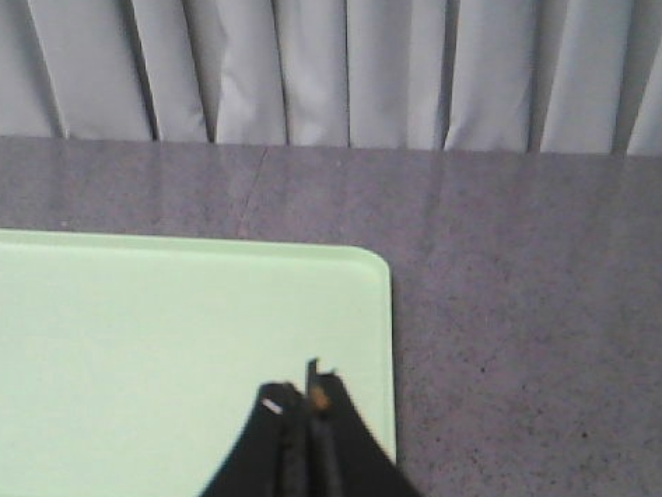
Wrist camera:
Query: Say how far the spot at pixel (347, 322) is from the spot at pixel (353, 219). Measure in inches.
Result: 6.4 in
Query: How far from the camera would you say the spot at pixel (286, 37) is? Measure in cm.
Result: 72.7 cm
